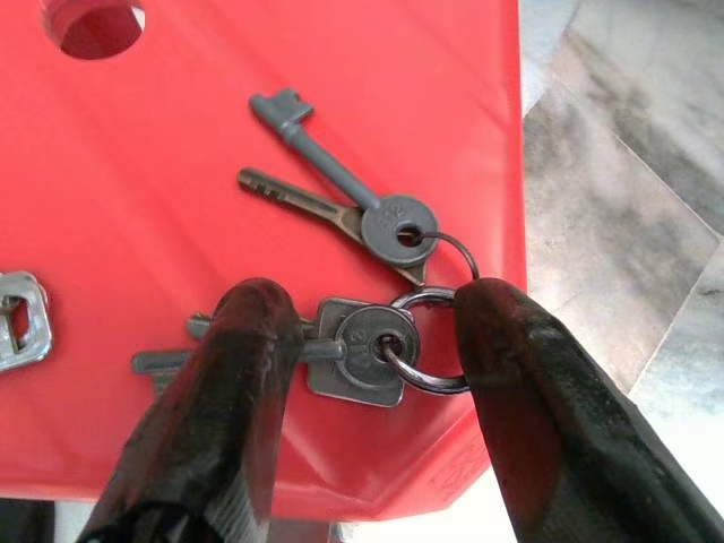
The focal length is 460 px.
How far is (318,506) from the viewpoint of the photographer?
10.4 centimetres

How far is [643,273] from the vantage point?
22.46 inches

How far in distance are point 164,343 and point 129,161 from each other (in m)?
0.053

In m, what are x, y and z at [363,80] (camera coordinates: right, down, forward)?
(0.001, -0.056, 0.137)

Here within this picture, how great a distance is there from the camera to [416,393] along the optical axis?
110 mm

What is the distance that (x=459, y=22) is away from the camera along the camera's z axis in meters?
0.147

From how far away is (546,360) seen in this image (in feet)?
0.214

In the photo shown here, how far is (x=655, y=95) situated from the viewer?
63.6cm

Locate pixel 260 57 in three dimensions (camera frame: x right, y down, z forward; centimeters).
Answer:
(-3.1, -6.5, 14.2)

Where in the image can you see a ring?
[428,382]

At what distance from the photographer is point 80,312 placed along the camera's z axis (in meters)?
0.112

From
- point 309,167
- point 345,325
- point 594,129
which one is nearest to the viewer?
point 345,325

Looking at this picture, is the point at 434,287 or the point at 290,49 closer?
the point at 434,287

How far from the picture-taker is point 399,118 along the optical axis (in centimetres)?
13.4

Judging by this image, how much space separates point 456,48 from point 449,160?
4.1 centimetres

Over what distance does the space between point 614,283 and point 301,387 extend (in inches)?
22.27

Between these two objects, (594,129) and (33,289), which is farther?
(594,129)

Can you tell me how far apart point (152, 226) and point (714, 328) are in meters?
0.662
